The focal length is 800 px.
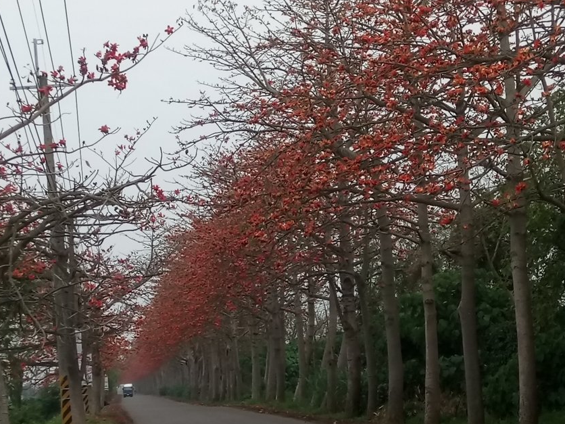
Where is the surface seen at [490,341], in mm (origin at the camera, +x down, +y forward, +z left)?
(3253, 19917, -5227)

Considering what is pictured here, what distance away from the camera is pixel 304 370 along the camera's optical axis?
3500cm

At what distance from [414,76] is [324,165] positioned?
110 inches

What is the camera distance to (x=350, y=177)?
1281 centimetres

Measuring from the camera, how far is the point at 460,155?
12727 mm

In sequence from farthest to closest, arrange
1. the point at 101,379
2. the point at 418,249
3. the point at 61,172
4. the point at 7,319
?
1. the point at 101,379
2. the point at 418,249
3. the point at 7,319
4. the point at 61,172

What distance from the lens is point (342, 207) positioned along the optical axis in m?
14.7

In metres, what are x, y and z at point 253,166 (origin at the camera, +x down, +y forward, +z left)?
(-1.04, 18.13, 0.65)

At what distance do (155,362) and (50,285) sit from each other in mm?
55393

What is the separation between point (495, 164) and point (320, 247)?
7.34 metres

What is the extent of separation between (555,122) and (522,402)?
6219mm

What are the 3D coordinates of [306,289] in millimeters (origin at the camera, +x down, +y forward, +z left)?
(2505, 26006, -781)

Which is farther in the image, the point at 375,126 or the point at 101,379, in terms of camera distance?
the point at 101,379

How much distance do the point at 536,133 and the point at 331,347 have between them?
63.1ft

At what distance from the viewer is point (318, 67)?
15.5m

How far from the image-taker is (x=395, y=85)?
458 inches

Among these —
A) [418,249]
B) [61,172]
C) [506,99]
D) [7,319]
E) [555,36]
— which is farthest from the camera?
[418,249]

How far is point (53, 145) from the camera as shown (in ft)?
36.0

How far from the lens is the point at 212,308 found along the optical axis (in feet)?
91.3

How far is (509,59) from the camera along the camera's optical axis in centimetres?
1077

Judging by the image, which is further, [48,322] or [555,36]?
[48,322]

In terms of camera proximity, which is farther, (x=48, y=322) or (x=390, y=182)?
(x=48, y=322)

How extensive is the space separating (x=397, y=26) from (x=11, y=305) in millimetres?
8678
